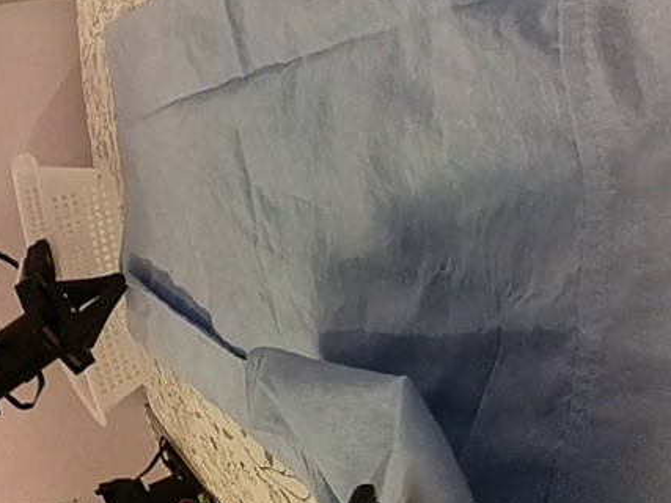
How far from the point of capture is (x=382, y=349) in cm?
23.6

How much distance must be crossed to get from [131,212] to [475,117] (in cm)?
51.6

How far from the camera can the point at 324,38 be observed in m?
0.216

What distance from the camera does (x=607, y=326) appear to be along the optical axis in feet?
0.460

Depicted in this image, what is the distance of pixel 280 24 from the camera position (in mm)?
241

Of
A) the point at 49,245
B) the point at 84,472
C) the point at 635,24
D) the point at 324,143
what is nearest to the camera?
the point at 635,24

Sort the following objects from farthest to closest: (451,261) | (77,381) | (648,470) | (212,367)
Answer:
(77,381) → (212,367) → (451,261) → (648,470)

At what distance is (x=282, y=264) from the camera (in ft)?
0.979

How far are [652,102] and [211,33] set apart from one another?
26.7 centimetres

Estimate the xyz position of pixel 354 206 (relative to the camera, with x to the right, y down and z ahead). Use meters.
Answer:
(0.008, -0.019, 0.228)

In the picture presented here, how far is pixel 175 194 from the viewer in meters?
0.432

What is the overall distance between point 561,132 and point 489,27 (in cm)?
4.0

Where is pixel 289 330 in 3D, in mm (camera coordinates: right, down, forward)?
(-27, 46, 309)

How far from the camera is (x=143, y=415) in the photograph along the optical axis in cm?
92.7

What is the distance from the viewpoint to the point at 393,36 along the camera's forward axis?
0.182 metres

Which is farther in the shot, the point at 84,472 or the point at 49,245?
the point at 84,472

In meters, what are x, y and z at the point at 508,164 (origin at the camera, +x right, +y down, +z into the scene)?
(0.053, -0.027, 0.157)

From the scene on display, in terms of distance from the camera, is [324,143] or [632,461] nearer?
[632,461]

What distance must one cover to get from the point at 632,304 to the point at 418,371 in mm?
103

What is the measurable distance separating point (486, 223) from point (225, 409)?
1.166 feet

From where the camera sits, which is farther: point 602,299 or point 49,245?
point 49,245

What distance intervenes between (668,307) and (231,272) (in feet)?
0.949

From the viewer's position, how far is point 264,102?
27.1 cm
